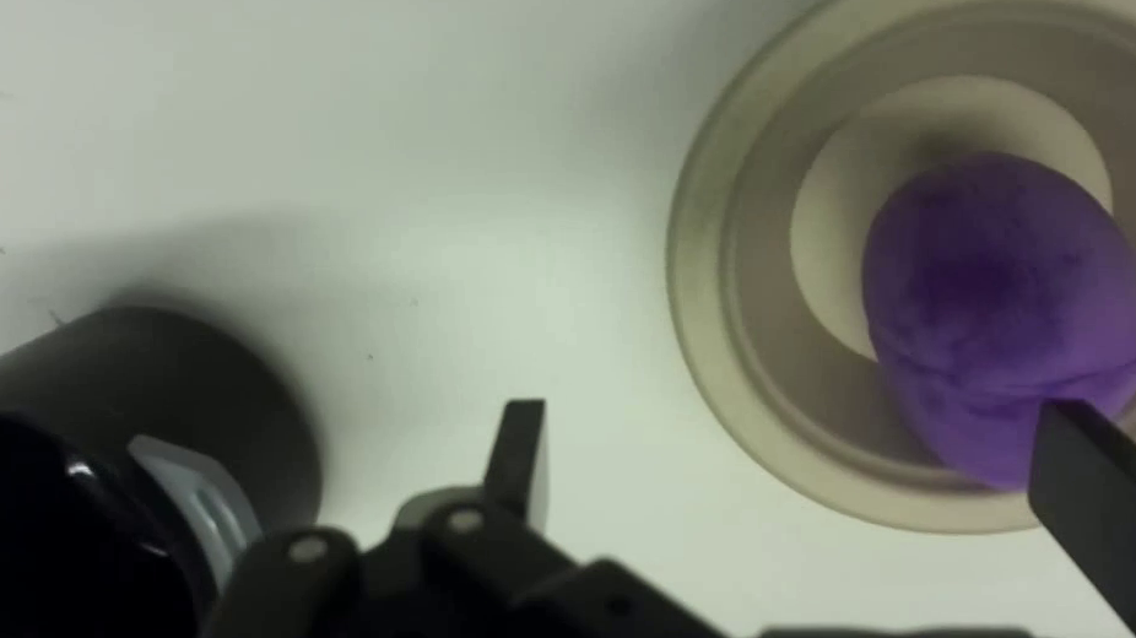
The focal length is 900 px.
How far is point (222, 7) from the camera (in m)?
0.26
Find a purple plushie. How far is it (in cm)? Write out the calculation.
Pixel: (1011, 314)
Edge pixels: (893, 391), (1112, 220)
Size in pixels = √((1112 − 893)² + (391 − 220)²) = 278 px
Actual size ≈ 6.2 cm
Distance = focal length × actual size ÷ size in pixels = 900 × 6.2 ÷ 278 = 20.1 cm
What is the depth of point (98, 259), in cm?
30.2
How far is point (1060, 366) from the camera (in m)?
0.19
